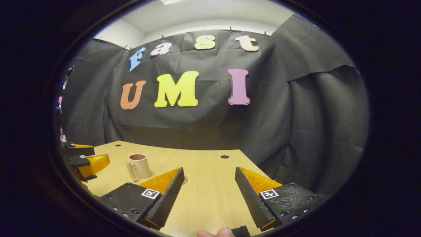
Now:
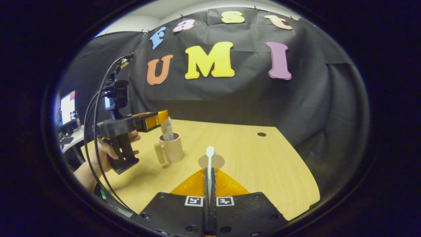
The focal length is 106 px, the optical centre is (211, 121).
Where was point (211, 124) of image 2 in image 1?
[177, 150]
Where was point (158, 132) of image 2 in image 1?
[128, 153]
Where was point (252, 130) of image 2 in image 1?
[216, 154]
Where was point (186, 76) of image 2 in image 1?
[156, 104]
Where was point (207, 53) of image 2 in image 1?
[175, 82]
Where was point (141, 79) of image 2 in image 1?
[116, 101]
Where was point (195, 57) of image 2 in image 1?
[165, 86]
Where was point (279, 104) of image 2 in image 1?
[240, 128]
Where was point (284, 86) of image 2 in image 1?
[244, 110]
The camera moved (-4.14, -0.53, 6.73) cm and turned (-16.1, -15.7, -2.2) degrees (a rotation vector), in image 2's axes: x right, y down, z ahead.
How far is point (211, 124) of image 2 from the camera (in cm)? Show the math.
Match in image 1: (177, 150)
Lens distortion: too large to triangulate
Depth ≈ 72.7 cm
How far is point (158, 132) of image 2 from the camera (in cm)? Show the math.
Match in image 1: (128, 153)
Lens distortion: too large to triangulate
Depth ≈ 61.2 cm
